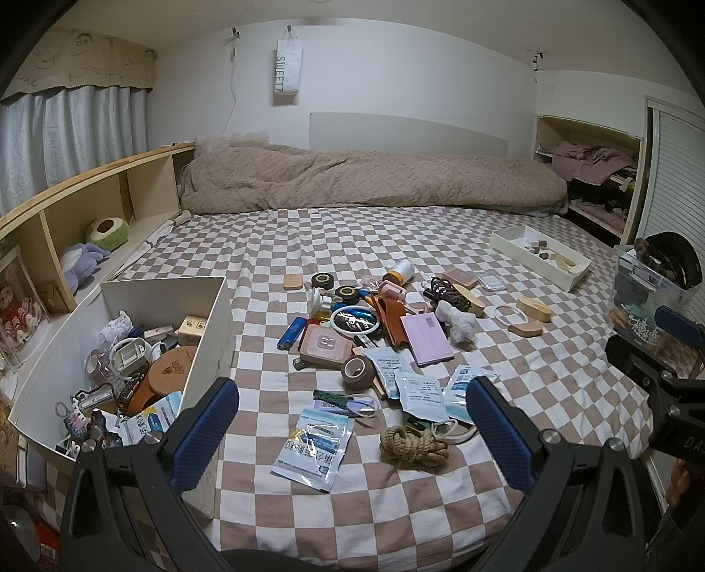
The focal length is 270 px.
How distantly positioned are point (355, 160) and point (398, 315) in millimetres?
909

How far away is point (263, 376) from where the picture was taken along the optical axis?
365 mm

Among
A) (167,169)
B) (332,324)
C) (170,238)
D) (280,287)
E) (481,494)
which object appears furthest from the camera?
(167,169)

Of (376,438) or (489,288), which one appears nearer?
(376,438)

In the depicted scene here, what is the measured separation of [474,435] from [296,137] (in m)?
1.355

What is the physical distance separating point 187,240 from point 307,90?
3.022 feet

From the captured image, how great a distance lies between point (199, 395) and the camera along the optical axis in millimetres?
228

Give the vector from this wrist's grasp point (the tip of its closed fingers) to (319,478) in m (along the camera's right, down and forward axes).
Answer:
(-0.031, 0.150, 0.108)

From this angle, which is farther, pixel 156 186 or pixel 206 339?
pixel 156 186

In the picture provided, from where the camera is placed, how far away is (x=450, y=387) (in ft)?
1.115

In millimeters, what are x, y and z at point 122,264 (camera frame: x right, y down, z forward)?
(-654, -109, 569)

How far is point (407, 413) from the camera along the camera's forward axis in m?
0.320

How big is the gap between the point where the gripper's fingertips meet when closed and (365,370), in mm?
223

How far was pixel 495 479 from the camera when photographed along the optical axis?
22.5 cm

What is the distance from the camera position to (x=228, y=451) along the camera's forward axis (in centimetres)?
25.8

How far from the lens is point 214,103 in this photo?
94.0cm

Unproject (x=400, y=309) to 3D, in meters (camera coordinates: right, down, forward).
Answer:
(0.089, 0.014, 0.464)

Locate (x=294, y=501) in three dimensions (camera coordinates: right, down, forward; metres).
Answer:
(-0.056, 0.203, 0.215)

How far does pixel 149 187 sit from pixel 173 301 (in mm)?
865

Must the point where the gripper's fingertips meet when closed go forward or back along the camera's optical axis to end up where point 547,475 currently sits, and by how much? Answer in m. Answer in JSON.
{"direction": "back", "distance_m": 0.084}

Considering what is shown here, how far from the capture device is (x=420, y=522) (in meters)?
0.199

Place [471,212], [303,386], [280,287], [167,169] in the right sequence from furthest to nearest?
[471,212] > [167,169] > [280,287] > [303,386]

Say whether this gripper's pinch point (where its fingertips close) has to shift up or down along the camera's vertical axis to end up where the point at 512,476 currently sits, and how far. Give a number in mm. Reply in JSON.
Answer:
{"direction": "down", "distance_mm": 22}

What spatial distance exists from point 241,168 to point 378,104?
0.746 m

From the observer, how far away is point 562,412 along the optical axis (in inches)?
11.10

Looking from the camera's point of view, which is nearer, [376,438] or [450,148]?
[376,438]

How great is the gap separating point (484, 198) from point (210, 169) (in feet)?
3.874
